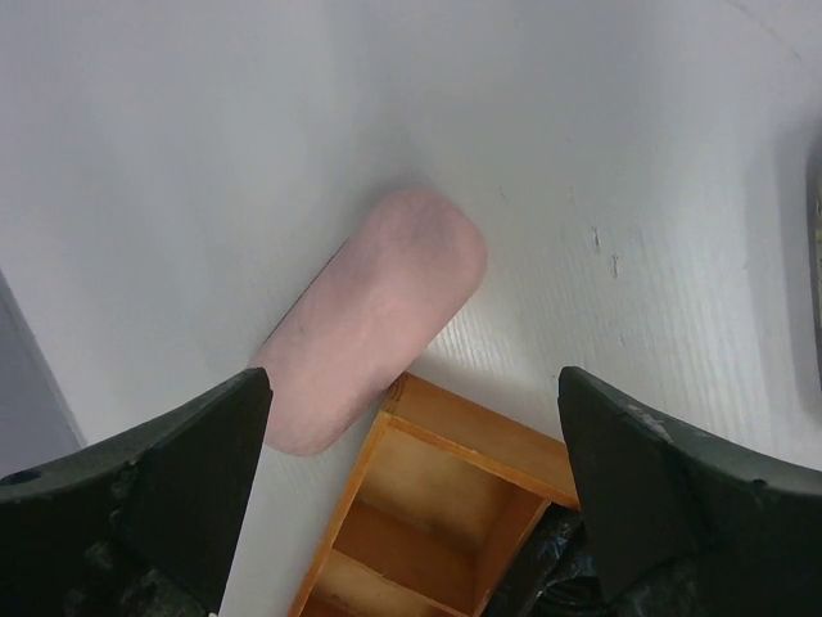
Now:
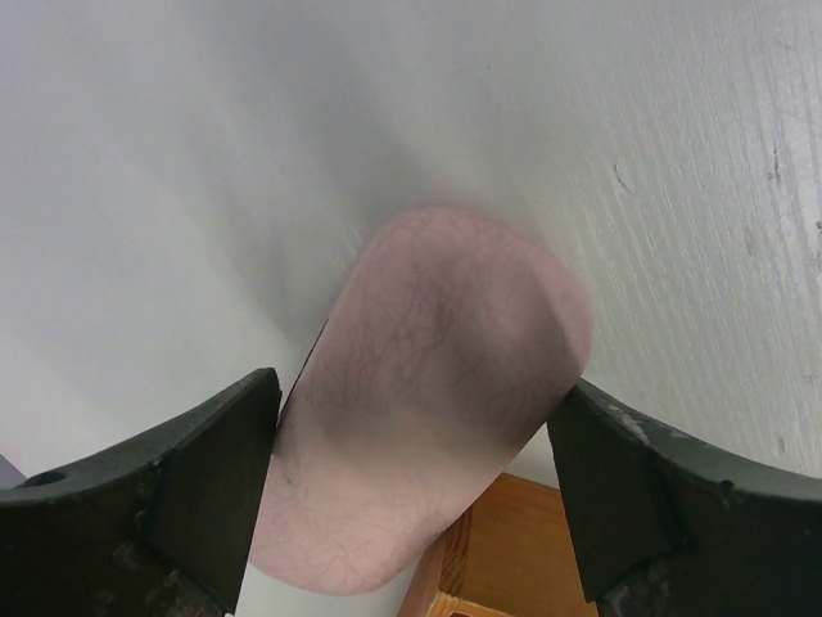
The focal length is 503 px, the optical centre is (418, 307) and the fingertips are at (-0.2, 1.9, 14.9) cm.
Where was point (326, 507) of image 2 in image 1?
[319, 354]
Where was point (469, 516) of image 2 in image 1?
[402, 387]
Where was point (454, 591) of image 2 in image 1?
[389, 411]
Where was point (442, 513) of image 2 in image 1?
[387, 368]
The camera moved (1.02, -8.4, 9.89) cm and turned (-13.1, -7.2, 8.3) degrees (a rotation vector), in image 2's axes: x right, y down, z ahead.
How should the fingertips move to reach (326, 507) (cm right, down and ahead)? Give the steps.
In image 1: (319, 354)
Lens distortion: small
With the camera's turn undone = (319, 354) rotated by (13.1, 7.2, -8.3) degrees = (383, 248)
Parallax in y = 248 - 507 = -259 px
Pixels from centre = 248 - 307 = -59 px
Depth = (focal length × move down - pixels from centre × move ahead) / parallax = (503 × (-8.4) - (-59) × 9.89) / (-259) = (-4225.2 - (-583.51)) / (-259) = -3641.69 / (-259) = 14.1 cm
Right of the camera = (x - centre x) × depth / focal length = (326 - 418) × 14.1 / 503 = -2.6 cm
Down from the camera = (y - centre y) × depth / focal length = (507 - 307) × 14.1 / 503 = 5.6 cm
From the fingertips = (right, down, depth) - fingertips = (-2.6, 5.6, 14.1) - (-0.2, 1.9, 14.9) = (-2.4, 3.7, -0.8) cm
Would closing now pinch that exact spot? maybe
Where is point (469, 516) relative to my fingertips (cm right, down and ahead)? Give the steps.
In image 1: (402, 387)
Lens distortion: small
With the camera's turn undone = (402, 387) rotated by (13.1, 7.2, -8.3) degrees = (469, 268)
Parallax in y = 268 - 516 = -248 px
Pixels from centre = 268 - 307 = -39 px
Depth = (focal length × move down - pixels from centre × move ahead) / parallax = (503 × (-8.4) - (-39) × 9.89) / (-248) = (-4225.2 - (-385.71)) / (-248) = -3839.49 / (-248) = 15.5 cm
Right of the camera = (x - centre x) × depth / focal length = (469 - 418) × 15.5 / 503 = 1.6 cm
Down from the camera = (y - centre y) × depth / focal length = (516 - 307) × 15.5 / 503 = 6.4 cm
From the fingertips = (right, down, depth) - fingertips = (1.6, 6.4, 15.5) - (-0.2, 1.9, 14.9) = (1.8, 4.5, 0.6) cm
Would closing now pinch that exact spot? no
